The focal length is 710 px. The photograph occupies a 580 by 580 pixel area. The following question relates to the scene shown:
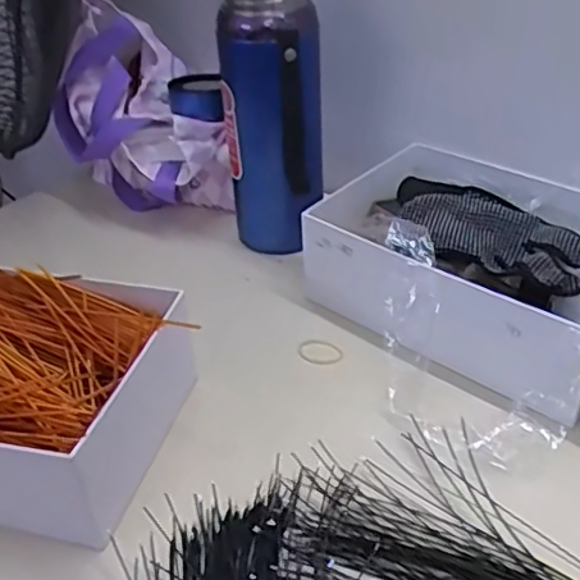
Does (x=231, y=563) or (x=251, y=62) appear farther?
(x=251, y=62)

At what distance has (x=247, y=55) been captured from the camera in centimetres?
53.8

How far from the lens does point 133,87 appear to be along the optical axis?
658mm

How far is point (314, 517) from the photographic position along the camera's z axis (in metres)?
0.391

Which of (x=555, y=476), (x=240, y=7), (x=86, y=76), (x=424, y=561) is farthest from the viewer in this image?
(x=86, y=76)

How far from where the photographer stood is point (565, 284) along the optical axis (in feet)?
1.464

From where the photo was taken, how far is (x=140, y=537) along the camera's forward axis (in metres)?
0.387

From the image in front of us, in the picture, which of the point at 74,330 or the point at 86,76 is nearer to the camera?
the point at 74,330

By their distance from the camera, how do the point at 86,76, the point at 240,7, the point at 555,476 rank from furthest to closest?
the point at 86,76, the point at 240,7, the point at 555,476

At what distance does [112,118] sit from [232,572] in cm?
42.1

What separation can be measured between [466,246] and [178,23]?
0.509 m

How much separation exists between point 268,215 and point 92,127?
182 millimetres

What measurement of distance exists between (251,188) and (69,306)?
223mm

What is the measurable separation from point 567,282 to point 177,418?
0.879 feet

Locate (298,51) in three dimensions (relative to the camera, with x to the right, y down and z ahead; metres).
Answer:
(0.006, -0.173, 0.519)

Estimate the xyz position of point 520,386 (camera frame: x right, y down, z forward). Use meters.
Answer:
(0.140, 0.058, 0.429)

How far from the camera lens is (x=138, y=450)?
0.427 metres

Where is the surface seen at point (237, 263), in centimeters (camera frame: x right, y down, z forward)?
(-4.6, -2.4, 62.4)

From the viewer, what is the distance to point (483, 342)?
0.446 meters

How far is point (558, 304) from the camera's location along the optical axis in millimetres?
472

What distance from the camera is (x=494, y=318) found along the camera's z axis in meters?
0.445

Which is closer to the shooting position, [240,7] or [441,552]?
[441,552]

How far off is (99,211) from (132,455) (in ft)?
1.155
